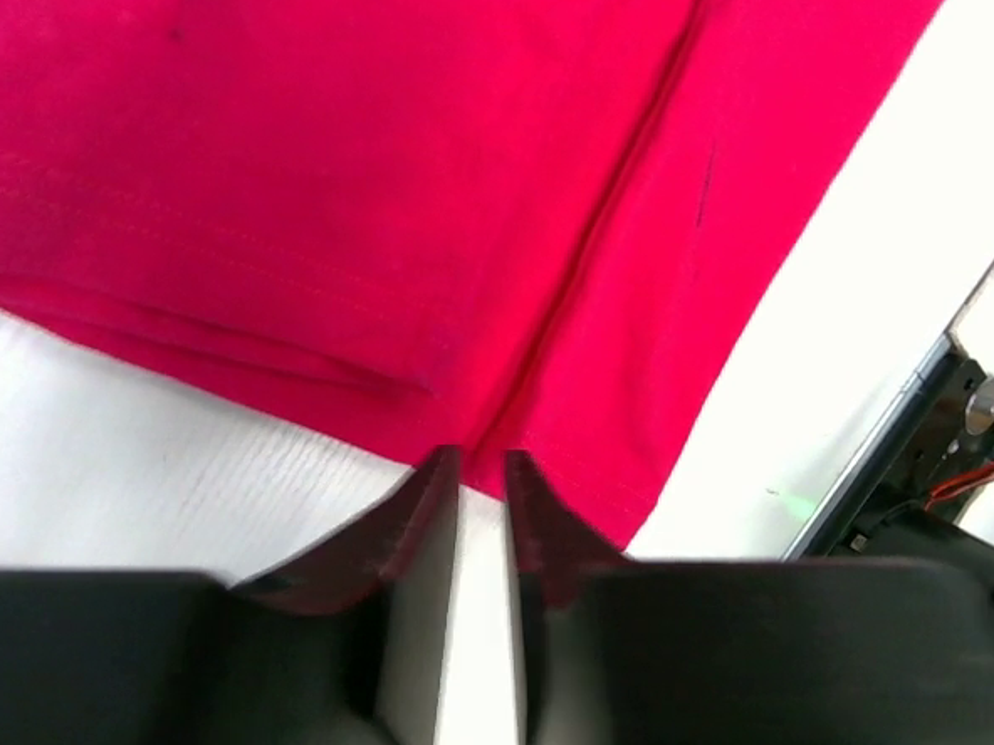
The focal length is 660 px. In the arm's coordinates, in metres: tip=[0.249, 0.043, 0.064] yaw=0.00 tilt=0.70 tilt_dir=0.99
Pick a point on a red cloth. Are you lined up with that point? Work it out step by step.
Red cloth: at (407, 213)
Spot straight below the gripper: (425, 406)
Error right in the image ≈ -0.004 m
Error up in the image ≈ 0.053 m
Image right, in the arm's axes = (cos(yaw), sin(yaw)) = (cos(0.00), sin(0.00)) = (1.000, 0.000)
Image up, in the arm's axes = (-sin(yaw), cos(yaw)) = (0.000, 1.000)
Move = error right × image right + error up × image up = -0.004 × (1.000, 0.000) + 0.053 × (0.000, 1.000) = (-0.004, 0.053) m
New position = tip + move = (0.249, 0.043) + (-0.004, 0.053) = (0.245, 0.096) m
Length of the move = √((-0.004)² + 0.053²) = 0.053 m
Lined up (within 0.02 m)? 0.053 ≥ 0.02, so no
